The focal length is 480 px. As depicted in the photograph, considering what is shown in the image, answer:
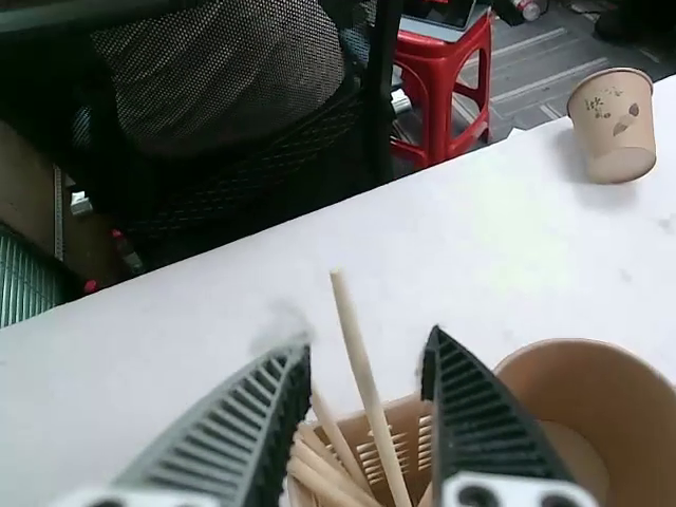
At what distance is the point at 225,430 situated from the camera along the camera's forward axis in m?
0.095

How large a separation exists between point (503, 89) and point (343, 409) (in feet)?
5.318

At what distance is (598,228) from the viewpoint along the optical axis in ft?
1.321

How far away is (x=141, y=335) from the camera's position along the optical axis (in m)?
0.431

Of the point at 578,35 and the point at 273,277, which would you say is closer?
the point at 273,277

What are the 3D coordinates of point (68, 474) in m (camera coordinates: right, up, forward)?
(-0.210, -0.170, 0.371)

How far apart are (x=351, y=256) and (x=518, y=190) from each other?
165 mm

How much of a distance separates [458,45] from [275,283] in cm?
89.0

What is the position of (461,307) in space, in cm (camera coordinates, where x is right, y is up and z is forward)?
(9.9, -4.2, 38.7)

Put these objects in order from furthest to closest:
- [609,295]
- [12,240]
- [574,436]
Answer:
[12,240]
[609,295]
[574,436]

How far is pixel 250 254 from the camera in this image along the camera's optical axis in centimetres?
45.9

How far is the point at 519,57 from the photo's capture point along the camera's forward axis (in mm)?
1784

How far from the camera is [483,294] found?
0.389m

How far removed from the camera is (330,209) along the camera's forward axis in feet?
1.546

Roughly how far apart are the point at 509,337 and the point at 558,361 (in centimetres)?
17.5

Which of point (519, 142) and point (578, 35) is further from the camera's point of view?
point (578, 35)

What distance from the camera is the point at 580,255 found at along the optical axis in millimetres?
392

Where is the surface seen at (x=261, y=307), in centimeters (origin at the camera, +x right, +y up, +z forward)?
(-6.9, -4.6, 42.3)

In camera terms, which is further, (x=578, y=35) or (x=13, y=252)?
(x=578, y=35)

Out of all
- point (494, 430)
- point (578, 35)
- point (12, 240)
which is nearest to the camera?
point (494, 430)

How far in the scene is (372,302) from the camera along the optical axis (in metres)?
0.404

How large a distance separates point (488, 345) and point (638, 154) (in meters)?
0.204

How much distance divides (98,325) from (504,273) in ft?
1.206
